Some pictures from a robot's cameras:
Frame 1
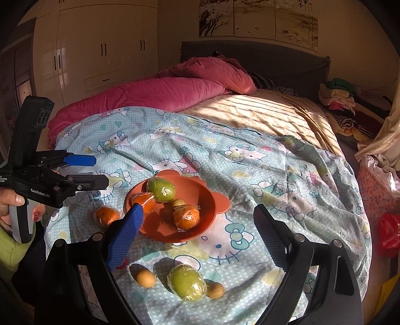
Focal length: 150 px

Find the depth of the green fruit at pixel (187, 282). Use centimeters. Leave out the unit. 13.2
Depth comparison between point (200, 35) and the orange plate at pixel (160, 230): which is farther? point (200, 35)
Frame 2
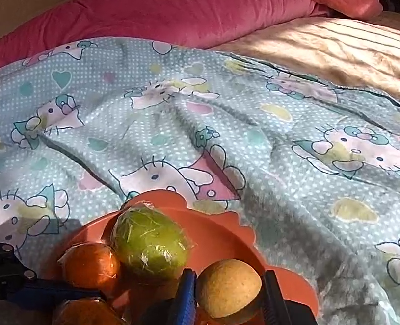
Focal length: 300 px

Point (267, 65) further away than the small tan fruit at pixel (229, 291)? Yep.
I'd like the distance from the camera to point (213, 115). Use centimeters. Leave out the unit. 31.4
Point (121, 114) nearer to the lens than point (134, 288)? Nope.
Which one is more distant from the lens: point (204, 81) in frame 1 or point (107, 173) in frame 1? point (204, 81) in frame 1
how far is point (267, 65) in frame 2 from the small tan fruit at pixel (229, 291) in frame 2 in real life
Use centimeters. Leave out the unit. 39.6
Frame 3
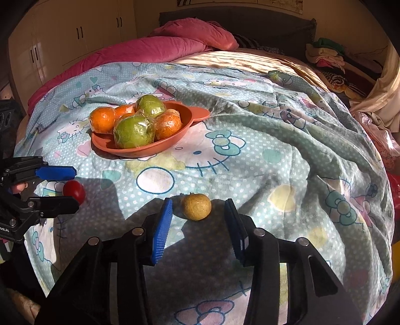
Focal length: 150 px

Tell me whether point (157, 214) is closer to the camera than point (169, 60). Yep.
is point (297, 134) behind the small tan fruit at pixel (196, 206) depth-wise Yep.
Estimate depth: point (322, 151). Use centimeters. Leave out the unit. 12.4
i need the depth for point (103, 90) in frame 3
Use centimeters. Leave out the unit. 32.5
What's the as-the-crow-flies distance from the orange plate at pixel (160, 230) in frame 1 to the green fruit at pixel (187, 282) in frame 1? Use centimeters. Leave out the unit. 9.8
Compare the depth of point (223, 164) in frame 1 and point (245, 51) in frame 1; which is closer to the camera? point (223, 164) in frame 1
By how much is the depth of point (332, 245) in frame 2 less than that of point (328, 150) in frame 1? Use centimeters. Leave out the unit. 23.5
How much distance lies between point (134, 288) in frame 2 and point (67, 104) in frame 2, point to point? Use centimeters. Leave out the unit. 28.8
